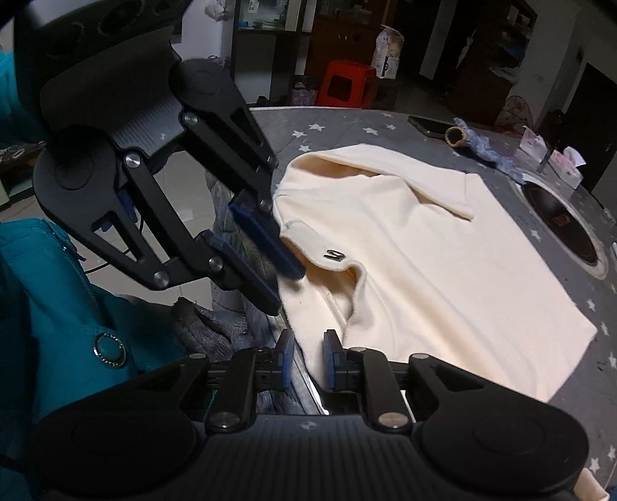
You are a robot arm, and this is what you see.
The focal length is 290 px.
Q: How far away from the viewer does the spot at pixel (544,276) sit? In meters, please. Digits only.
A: 0.257
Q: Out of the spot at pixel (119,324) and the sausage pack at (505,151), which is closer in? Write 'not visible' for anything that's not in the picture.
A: not visible
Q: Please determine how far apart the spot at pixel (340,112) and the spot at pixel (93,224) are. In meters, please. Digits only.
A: 0.455
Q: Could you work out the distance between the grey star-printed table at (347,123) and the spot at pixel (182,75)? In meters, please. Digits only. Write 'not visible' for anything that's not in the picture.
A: 0.343
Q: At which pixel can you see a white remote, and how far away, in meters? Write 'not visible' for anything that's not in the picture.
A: not visible
